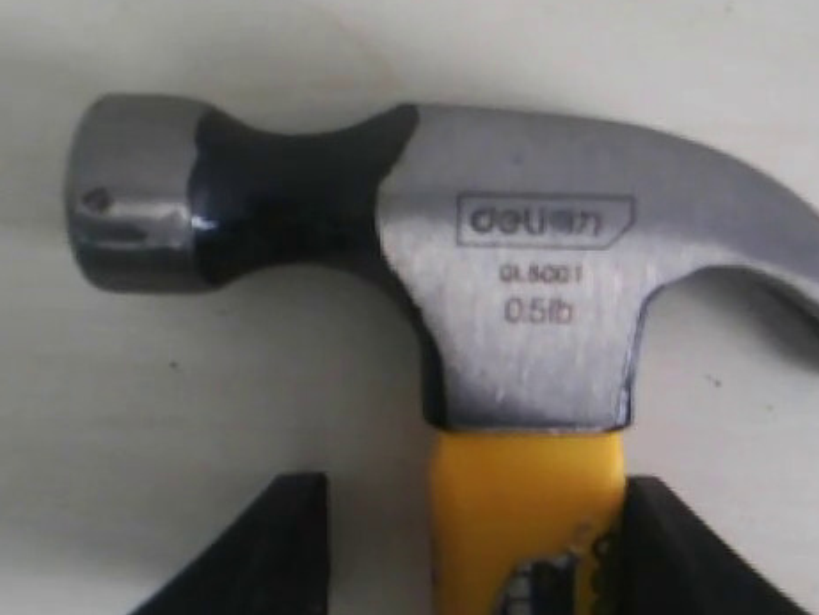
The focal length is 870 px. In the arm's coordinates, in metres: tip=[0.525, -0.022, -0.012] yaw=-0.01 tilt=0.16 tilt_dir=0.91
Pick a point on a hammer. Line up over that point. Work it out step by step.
Hammer: pixel (519, 272)
Going straight down, the gripper lands at: (476, 539)
Offset right in the picture ≈ 0.003 m
Offset up in the picture ≈ 0.040 m
Picture right, in the arm's axes = (cos(yaw), sin(yaw)) = (cos(-0.01), sin(-0.01)) = (1.000, -0.010)
Picture up, in the arm's axes = (-sin(yaw), cos(yaw)) = (0.010, 1.000)
Move = offset right × picture right + offset up × picture up = 0.003 × (1.000, -0.010) + 0.040 × (0.010, 1.000) = (0.003, 0.040) m
Target = tip + move = (0.525, -0.022) + (0.003, 0.040) = (0.528, 0.018) m
Distance to move = √(0.003² + 0.040²) = 0.040 m
Lined up before the move (within 0.02 m)? 0.040 ≥ 0.02, so no
